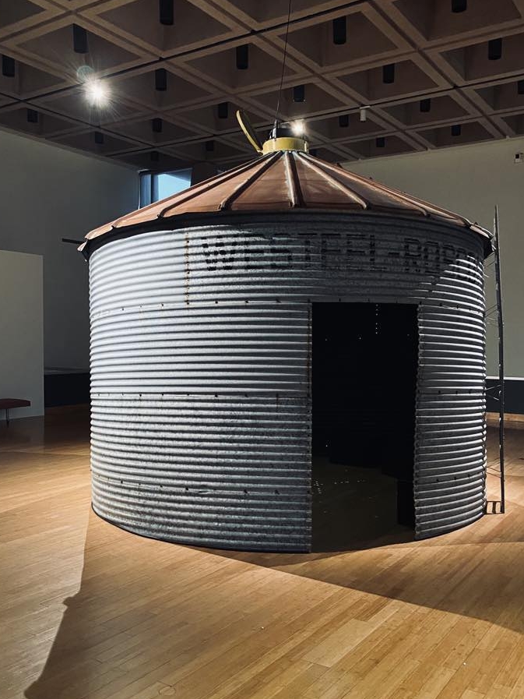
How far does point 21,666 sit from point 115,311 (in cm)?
259

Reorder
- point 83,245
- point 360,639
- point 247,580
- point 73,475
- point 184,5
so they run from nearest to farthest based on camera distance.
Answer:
point 360,639, point 247,580, point 83,245, point 73,475, point 184,5

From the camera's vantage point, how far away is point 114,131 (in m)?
11.5

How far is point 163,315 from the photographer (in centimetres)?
450

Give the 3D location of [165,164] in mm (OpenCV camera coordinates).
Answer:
(-1895, -3634, 13884)

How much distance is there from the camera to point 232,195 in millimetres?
4414

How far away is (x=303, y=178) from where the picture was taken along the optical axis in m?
4.71

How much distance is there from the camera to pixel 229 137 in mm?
11704

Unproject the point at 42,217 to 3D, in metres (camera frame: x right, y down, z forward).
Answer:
(-4.00, -2.41, 12.89)

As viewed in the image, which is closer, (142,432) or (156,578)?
(156,578)

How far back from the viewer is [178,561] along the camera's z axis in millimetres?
4040

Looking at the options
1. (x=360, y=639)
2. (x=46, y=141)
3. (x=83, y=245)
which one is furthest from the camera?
(x=46, y=141)

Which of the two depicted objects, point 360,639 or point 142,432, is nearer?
point 360,639

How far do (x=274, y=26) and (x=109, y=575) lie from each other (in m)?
6.20

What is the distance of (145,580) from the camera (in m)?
3.73

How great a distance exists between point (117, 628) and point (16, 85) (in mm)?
8835

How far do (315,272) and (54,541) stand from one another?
7.94 ft

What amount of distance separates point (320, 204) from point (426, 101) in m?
7.23

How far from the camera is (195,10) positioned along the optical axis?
8.05m

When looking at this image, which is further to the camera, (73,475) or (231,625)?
(73,475)

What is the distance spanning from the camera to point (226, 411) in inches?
168

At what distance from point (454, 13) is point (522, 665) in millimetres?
6978

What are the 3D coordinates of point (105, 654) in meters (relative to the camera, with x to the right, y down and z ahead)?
(-0.65, 1.27, 2.87)
